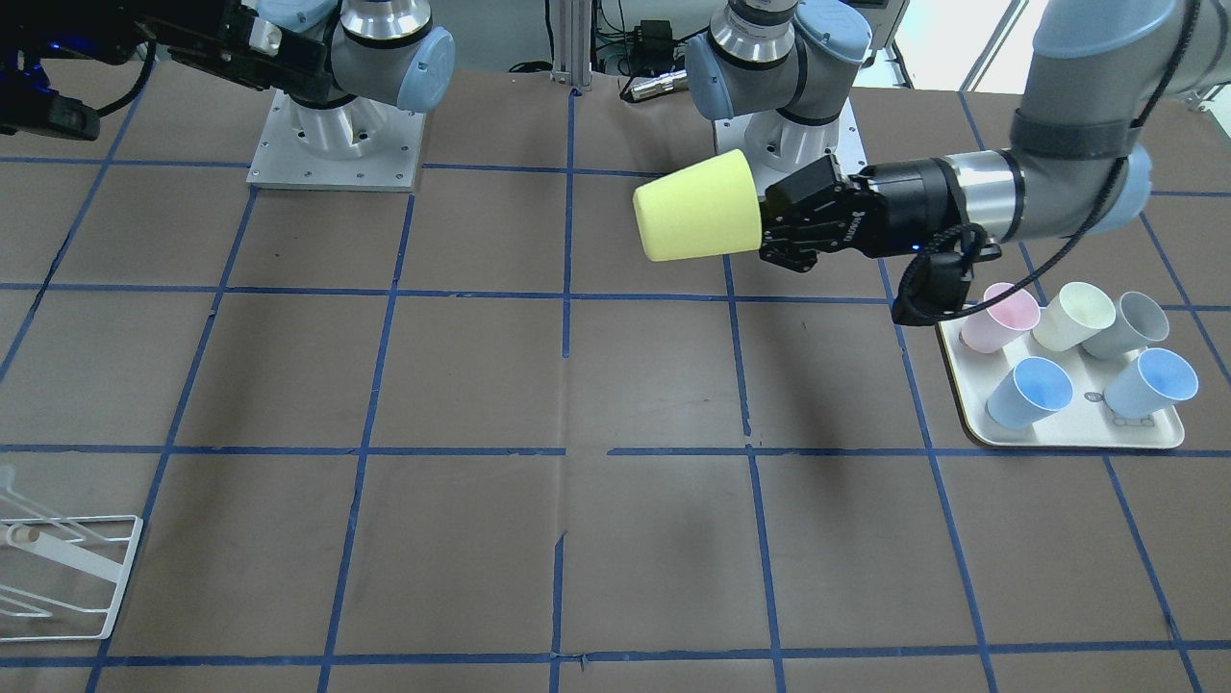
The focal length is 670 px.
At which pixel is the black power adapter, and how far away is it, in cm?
(654, 38), 228.6 cm
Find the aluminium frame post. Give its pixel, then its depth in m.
(572, 19), 1.092 m
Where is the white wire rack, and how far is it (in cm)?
(63, 577), 74.4 cm
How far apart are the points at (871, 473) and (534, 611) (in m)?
0.454
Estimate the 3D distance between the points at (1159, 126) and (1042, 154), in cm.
101.0
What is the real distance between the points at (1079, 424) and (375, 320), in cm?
97.0
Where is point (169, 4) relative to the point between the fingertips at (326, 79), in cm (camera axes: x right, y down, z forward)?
-4.3, -0.2, -9.4
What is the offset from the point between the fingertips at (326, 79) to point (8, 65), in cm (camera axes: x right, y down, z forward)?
-15.5, 2.0, -6.7
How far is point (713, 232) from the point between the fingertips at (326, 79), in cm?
28.7
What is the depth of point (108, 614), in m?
0.729
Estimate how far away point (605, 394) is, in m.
0.895
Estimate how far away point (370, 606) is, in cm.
74.9
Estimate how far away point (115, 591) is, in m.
0.741
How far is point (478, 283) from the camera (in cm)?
97.7
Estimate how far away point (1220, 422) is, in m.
0.916
